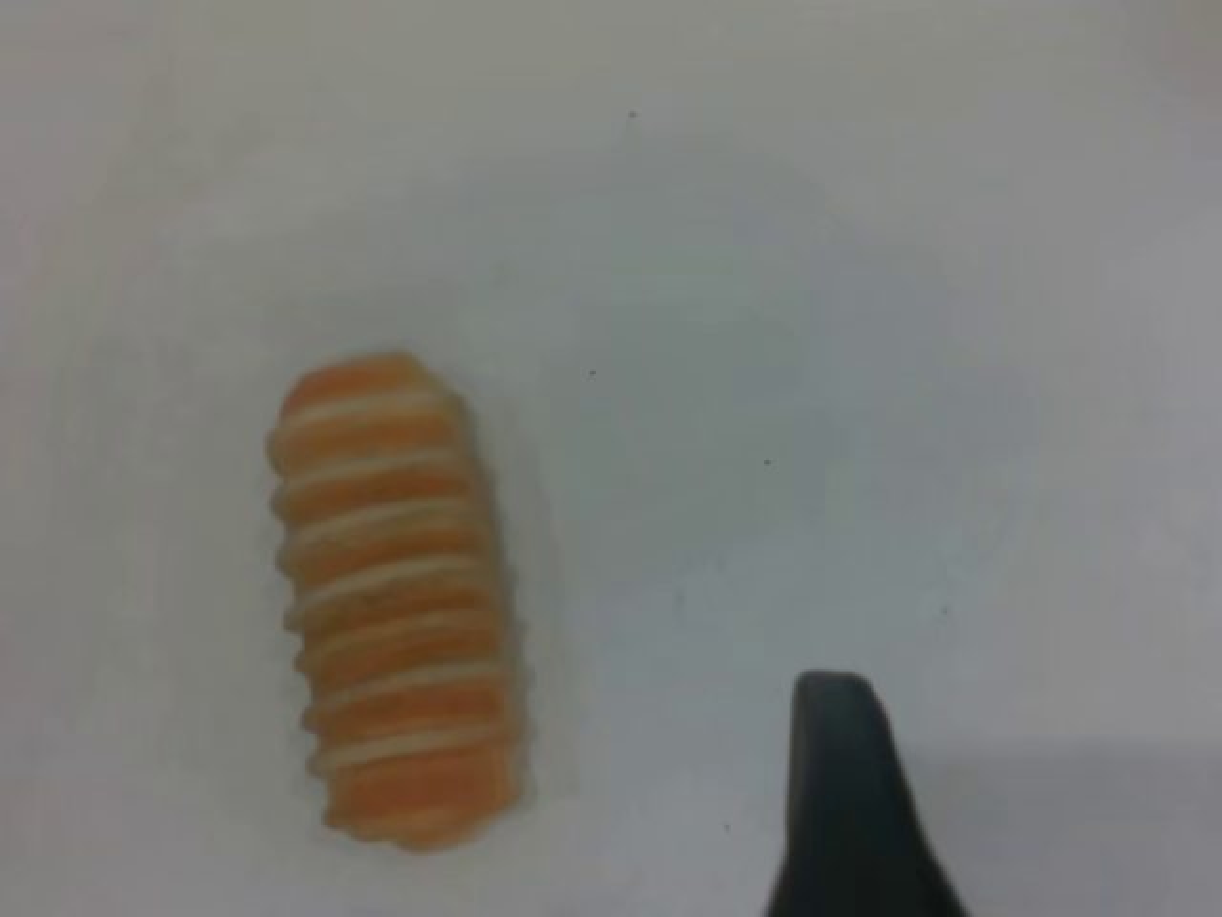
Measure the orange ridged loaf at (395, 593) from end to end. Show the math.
True span ≈ 14.8 cm
Edges: (365, 355), (428, 849)
Span in pixels = sqrt((428 - 365)^2 + (849 - 355)^2) = 498 px
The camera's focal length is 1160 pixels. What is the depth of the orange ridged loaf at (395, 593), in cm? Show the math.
Distance = focal length * true span / span in pixels = 1160 * 14.8 / 498 = 34.5 cm
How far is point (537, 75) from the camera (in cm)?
42.4
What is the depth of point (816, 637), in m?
0.34
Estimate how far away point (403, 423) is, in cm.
34.7
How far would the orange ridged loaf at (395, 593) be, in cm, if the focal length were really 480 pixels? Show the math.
Distance = focal length * true span / span in pixels = 480 * 14.8 / 498 = 14.3 cm
